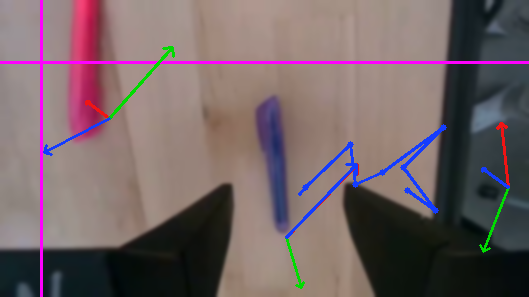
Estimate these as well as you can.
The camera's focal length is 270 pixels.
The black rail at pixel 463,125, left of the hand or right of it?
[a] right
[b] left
a
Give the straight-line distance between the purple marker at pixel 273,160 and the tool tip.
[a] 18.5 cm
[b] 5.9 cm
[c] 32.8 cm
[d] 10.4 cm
b
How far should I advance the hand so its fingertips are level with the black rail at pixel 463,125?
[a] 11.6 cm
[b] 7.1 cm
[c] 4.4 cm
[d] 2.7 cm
b
